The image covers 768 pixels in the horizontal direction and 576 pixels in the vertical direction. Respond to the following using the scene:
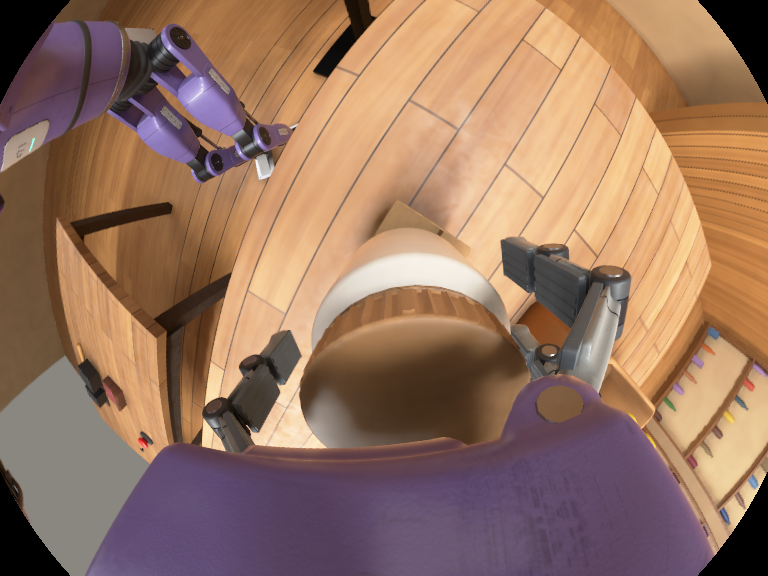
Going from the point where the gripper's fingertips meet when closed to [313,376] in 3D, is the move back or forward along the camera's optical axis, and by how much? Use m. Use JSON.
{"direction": "back", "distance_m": 0.076}

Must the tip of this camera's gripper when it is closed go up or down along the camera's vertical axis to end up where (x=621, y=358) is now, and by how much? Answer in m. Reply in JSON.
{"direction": "down", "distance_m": 0.148}

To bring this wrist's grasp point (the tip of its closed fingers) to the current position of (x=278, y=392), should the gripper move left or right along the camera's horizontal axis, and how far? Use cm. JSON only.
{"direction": "left", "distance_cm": 6.3}

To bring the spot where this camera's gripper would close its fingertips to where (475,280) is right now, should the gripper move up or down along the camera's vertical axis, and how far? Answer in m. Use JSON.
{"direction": "up", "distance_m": 0.024}

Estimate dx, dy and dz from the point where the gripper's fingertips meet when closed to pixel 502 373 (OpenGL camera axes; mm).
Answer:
(27, -3, 80)

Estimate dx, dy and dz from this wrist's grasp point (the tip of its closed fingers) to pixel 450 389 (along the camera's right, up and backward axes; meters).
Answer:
(0.012, -0.008, 0.077)

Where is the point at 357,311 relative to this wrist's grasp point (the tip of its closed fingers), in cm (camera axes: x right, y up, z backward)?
(-1.5, 1.4, 6.9)

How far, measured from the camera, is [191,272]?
4.315 ft

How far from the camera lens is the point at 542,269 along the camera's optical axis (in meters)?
0.085

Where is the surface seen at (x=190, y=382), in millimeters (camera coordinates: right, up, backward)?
(-1683, -822, -1682)

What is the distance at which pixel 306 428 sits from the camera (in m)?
0.507

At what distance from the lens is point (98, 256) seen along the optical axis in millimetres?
1319

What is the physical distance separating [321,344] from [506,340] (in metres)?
0.052

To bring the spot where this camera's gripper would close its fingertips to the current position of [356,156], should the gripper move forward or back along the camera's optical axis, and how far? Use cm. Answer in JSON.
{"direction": "forward", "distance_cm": 16.9}

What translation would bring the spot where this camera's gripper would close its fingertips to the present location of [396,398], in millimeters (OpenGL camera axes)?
(-4, -11, 75)

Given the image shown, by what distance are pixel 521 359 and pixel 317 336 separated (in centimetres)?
7.5

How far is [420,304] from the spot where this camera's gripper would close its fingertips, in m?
0.079

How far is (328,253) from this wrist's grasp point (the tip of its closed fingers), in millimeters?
247

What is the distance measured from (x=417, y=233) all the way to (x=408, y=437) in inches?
4.08

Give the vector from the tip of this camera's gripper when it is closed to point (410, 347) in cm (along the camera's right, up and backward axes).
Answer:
(-0.1, 0.6, 8.2)
